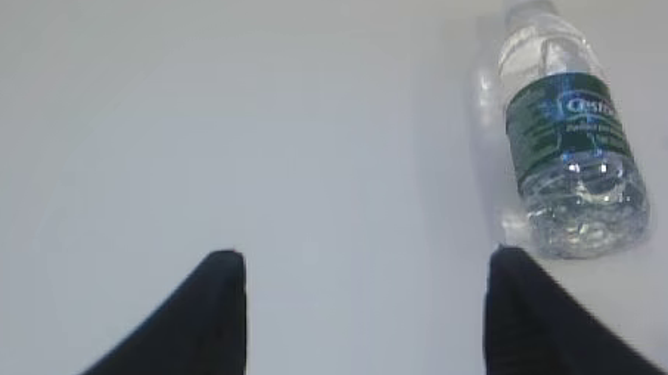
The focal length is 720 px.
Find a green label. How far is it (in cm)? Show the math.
Position in the image: (562, 115)
Edge pixels: (509, 138), (614, 110)
Size in the image = √((614 - 509)² + (138 - 110)²) = 109 px
Real size ≈ 5.6 cm
Depth = focal length × real size / size in the image = 720 × 5.6 / 109 = 37.0 cm
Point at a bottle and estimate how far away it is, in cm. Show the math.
Position in the image: (581, 189)
Edge pixels: (508, 137), (613, 106)
Size in the image = √((613 - 508)² + (137 - 106)²) = 109 px
Real size ≈ 5.7 cm
Depth = focal length × real size / size in the image = 720 × 5.7 / 109 = 37.7 cm
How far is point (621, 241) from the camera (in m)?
0.378
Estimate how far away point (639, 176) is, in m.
0.365
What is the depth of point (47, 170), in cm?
44.9
